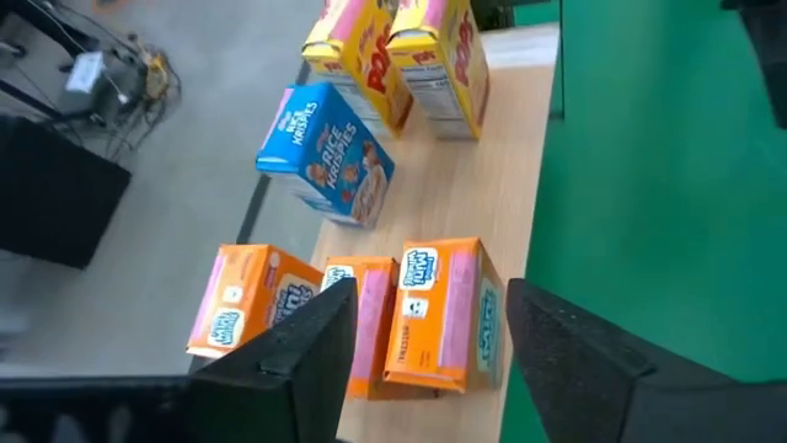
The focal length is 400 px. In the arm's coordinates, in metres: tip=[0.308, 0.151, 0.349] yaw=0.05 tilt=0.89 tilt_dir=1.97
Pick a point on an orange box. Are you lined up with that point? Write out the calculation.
Orange box: pixel (446, 330)
Where the gripper would land if lowered straight down: (543, 389)
Gap right in the image ≈ -0.020 m
Gap up in the image ≈ 0.008 m
Image right, in the arm's axes = (cos(yaw), sin(yaw)) = (cos(0.05), sin(0.05)) = (0.999, 0.050)
Image up, in the arm's axes = (-sin(yaw), cos(yaw)) = (-0.050, 0.999)
Move = gap right × image right + gap up × image up = -0.020 × (0.999, 0.050) + 0.008 × (-0.050, 0.999) = (-0.020, 0.007) m
Goal = tip + move = (0.308, 0.151) + (-0.020, 0.007) = (0.288, 0.158) m
Distance to move = √((-0.020)² + 0.007²) = 0.021 m
Lined up (within 0.02 m)? 0.021 ≥ 0.02, so no
